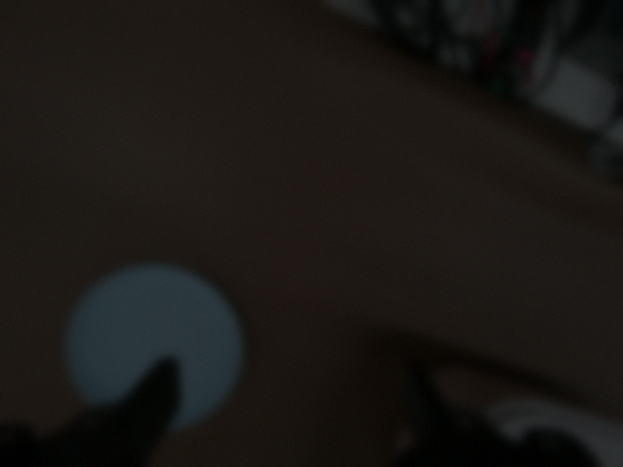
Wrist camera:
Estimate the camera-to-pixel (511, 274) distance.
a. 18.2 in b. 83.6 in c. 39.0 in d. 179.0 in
a
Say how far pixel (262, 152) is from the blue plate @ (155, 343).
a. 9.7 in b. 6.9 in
a
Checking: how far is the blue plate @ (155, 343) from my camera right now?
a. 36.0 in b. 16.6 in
b
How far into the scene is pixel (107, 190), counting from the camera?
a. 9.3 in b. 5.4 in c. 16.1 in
c
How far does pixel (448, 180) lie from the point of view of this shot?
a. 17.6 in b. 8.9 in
a
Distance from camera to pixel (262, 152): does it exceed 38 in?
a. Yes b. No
b
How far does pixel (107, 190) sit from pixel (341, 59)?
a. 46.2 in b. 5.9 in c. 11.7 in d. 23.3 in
c
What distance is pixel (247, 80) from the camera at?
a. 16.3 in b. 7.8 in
a
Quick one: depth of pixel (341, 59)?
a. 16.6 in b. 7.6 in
a
